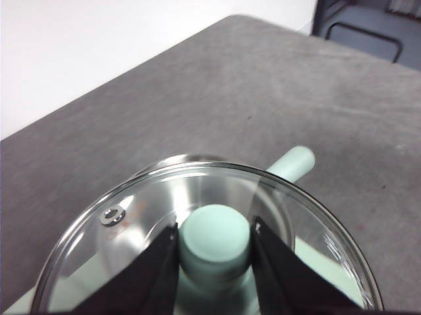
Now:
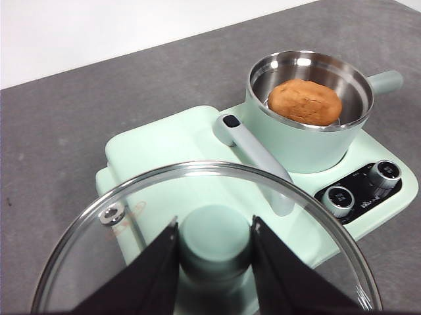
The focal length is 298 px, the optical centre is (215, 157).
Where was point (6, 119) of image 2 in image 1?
out of view
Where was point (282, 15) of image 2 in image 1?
[154, 64]
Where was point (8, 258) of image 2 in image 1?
out of view
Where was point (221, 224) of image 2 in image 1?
moved
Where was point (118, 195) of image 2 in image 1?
moved
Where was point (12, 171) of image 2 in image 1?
out of view
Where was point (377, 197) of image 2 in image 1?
out of view
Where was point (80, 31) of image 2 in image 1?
out of view
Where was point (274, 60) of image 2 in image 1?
hidden
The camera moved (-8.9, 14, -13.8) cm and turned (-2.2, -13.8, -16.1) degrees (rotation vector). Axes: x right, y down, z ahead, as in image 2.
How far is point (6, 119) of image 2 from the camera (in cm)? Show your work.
In image 1: out of view, so can't triangulate
Estimated depth ≈ 52.5 cm
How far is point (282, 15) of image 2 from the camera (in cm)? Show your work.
In image 1: (154, 64)
Lens distortion: small
Corrected for the turn = (154, 64) rotated by (2.2, 13.8, 16.1) degrees = (255, 49)
Parallax in y = 49 - 15 = 34 px
Pixels from centre = 49 - 157 = -108 px
Depth = (focal length · move down - pixels from centre · move ahead) / parallax = (298 · 14 - (-108) · (-13.8)) / 34 = (4172 - 1490.4) / 34 = 2681.6 / 34 = 78.9 cm
